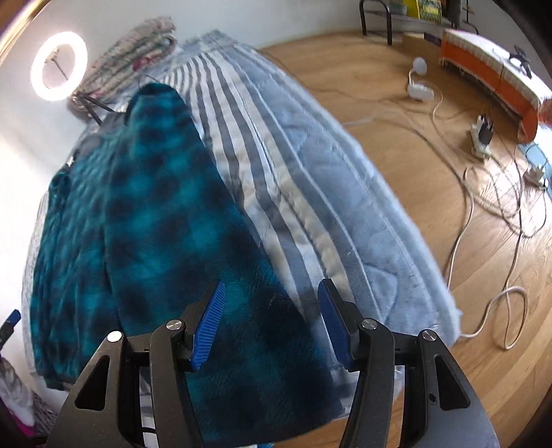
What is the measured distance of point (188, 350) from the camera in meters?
0.064

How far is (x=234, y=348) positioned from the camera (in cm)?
11.8

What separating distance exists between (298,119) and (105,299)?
282mm

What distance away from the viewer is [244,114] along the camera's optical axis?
0.234m

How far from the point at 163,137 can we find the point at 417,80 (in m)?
1.175

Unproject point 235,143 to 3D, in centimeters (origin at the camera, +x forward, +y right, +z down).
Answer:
(21.3, -3.5, -9.4)

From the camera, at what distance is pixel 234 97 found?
0.264 m

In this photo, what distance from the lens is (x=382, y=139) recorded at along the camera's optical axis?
0.556 m

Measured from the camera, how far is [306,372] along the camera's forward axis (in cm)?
10.5

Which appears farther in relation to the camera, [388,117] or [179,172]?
[388,117]

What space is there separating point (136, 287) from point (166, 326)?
109mm

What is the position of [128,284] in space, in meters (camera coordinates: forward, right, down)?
(0.155, -0.123, 0.047)

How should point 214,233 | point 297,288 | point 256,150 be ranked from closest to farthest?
point 297,288 → point 214,233 → point 256,150

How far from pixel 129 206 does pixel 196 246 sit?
0.107m

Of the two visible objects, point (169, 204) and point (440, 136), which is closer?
point (169, 204)

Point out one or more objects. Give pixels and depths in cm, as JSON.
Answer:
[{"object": "striped bedspread", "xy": [276, 145], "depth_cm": 19.5}]

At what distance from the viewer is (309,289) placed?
0.133m

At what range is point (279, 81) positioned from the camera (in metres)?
0.265
